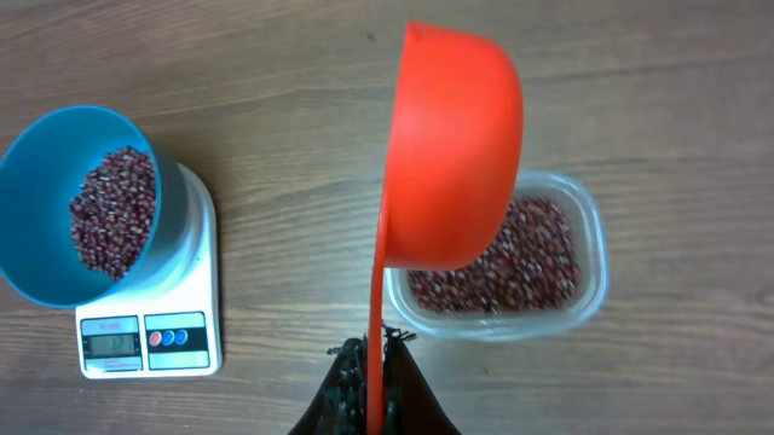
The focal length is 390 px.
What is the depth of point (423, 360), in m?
0.35
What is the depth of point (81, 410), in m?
0.41
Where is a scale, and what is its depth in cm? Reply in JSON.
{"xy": [149, 331], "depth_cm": 38.2}
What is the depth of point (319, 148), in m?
0.40
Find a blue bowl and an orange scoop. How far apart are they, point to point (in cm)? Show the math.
Blue bowl: at (61, 149), depth ≈ 35.6 cm
Orange scoop: at (457, 116), depth ≈ 9.4 cm
Gap in the image plane ≈ 31.6 cm
Depth gap = 35.6 − 9.4 = 26.2 cm
Distance = √(gap in the image plane² + depth gap²) = √(31.6² + 26.2²) = 41.0 cm
